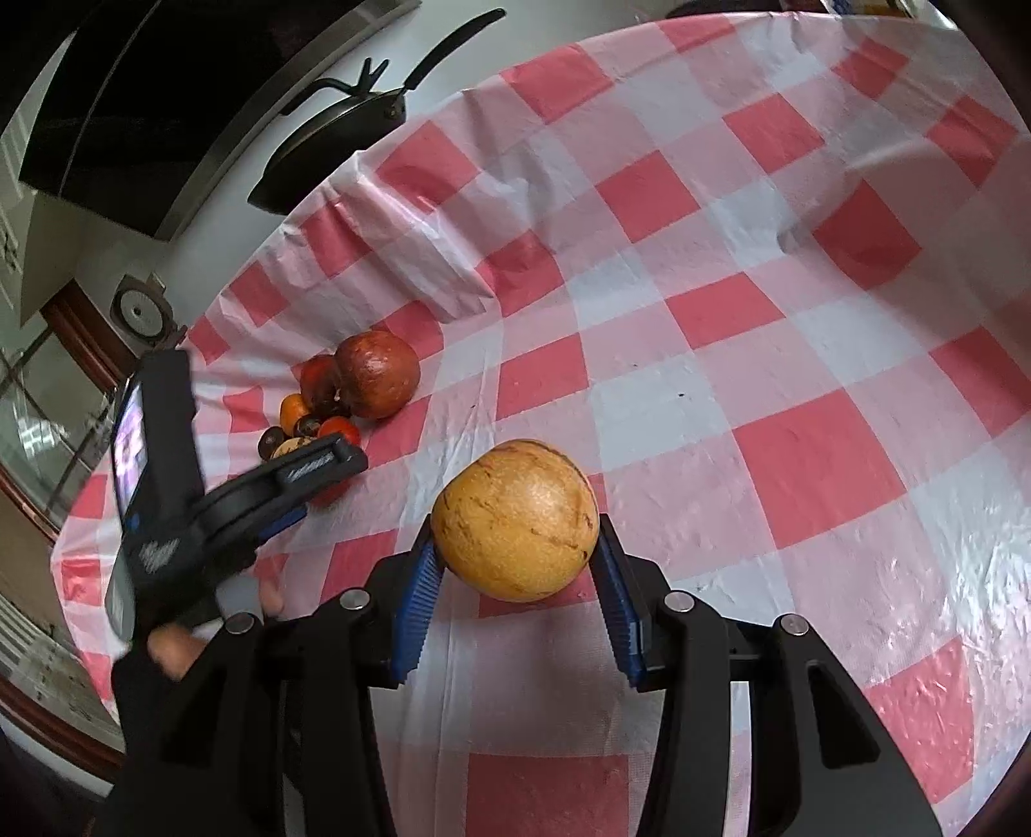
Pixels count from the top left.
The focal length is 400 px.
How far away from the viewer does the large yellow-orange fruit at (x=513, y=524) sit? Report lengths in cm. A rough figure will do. I'd say 9 cm.
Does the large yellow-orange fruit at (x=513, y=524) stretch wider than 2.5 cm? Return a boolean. True
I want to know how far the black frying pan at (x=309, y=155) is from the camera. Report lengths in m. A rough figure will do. It's about 0.40 m away.
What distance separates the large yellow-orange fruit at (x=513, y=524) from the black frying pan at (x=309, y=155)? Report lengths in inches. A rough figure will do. About 23 in, straight-line.
